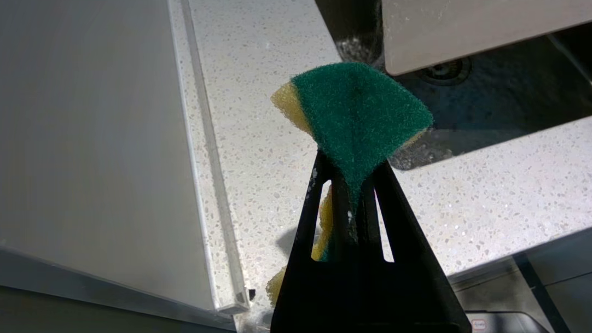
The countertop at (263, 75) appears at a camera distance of 16 inches.
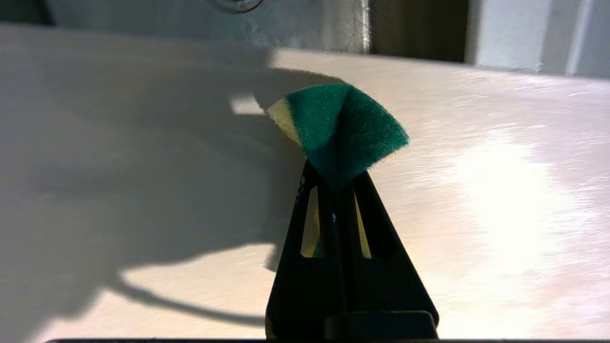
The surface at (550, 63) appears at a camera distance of 20 inches.
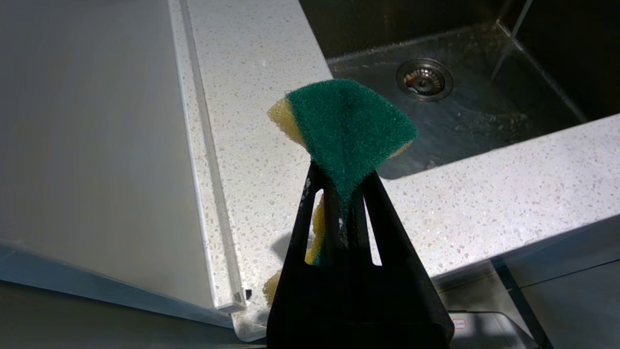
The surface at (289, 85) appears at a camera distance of 16 inches.
